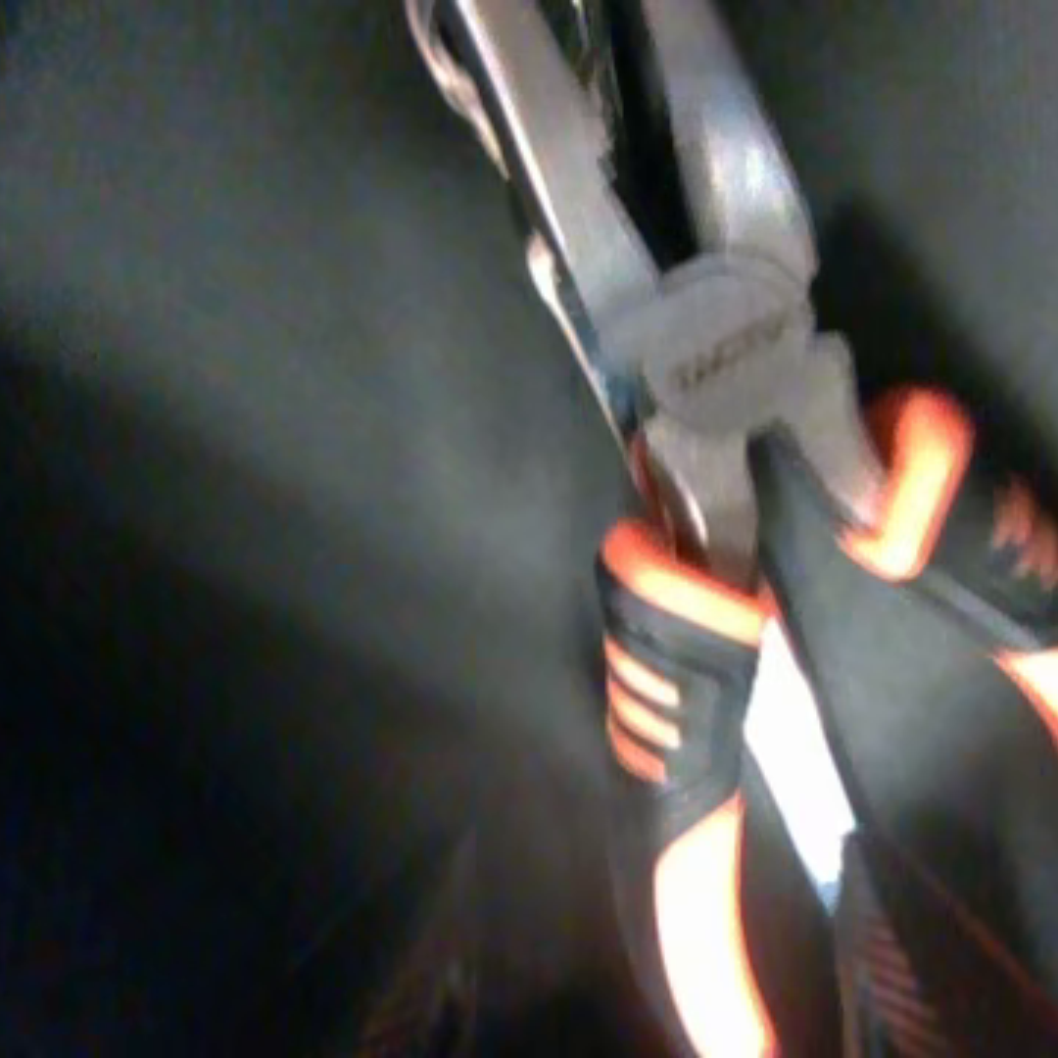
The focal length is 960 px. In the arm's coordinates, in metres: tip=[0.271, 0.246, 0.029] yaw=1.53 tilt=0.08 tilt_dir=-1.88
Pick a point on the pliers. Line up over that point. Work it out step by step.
Pliers: pixel (739, 568)
Spot straight below the gripper: (654, 868)
Gap right in the picture: about 0.007 m
Gap up in the picture: about 0.028 m
Picture right, in the arm's axes = (cos(yaw), sin(yaw)) = (cos(1.53), sin(1.53)) = (0.041, 0.999)
Picture up, in the arm's axes = (-sin(yaw), cos(yaw)) = (-0.999, 0.041)
Move = gap right * picture right + gap up * picture up = 0.007 * (0.041, 0.999) + 0.028 * (-0.999, 0.041) = (-0.028, 0.008) m
New position = tip + move = (0.271, 0.246) + (-0.028, 0.008) = (0.243, 0.254) m
Length of the move = sqrt((-0.028)^2 + 0.008^2) = 0.029 m
Lined up before moving (within 0.02 m)? 0.029 >= 0.02, so no
